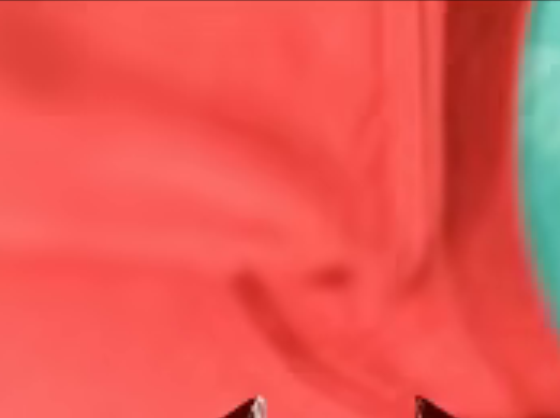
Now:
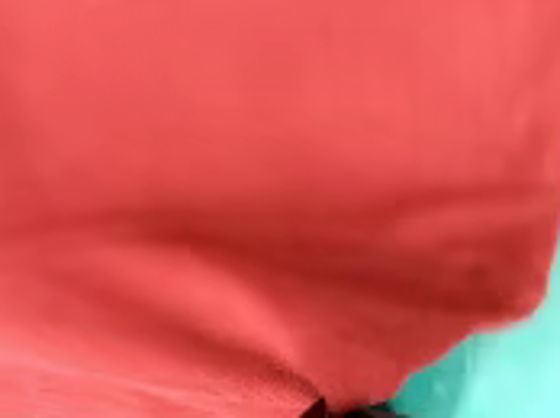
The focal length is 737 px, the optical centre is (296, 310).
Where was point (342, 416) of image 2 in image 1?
on the gripper
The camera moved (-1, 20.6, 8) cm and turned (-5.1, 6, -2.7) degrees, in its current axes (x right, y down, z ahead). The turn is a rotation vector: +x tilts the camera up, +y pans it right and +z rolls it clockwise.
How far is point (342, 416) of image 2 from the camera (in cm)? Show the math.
Same point in image 1: it moves with the camera, so can't triangulate
Depth ≈ 15.5 cm
